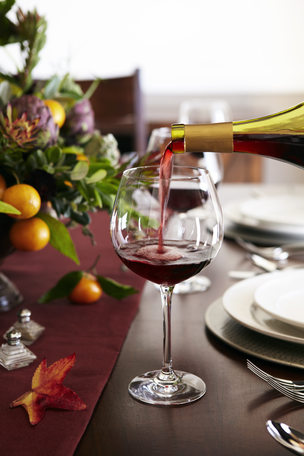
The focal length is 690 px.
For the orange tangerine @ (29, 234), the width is 0.05 metres.
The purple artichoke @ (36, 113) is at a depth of 0.93 metres.
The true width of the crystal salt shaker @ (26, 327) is 0.04 metres.
